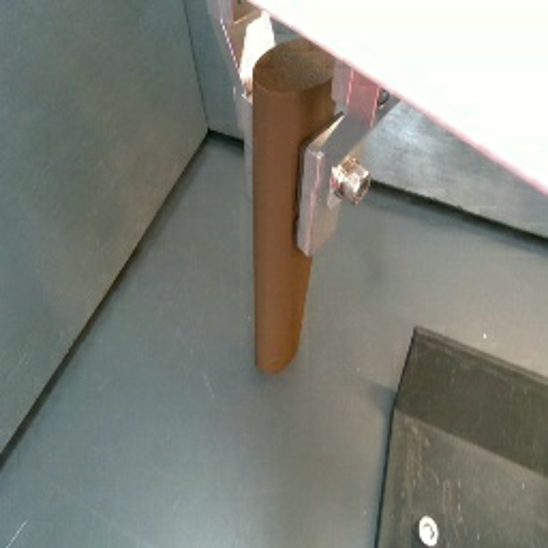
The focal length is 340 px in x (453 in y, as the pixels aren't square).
estimated depth of the spot at pixel <412, 296>	24.9 cm
farther from camera (the spot at pixel <390, 463> vs the spot at pixel <202, 330>)	The spot at pixel <202, 330>
farthest of the spot at pixel <360, 33> and the spot at pixel <474, 330>	The spot at pixel <474, 330>
the spot at pixel <202, 330> to the spot at pixel <412, 296> dist	15.5 cm
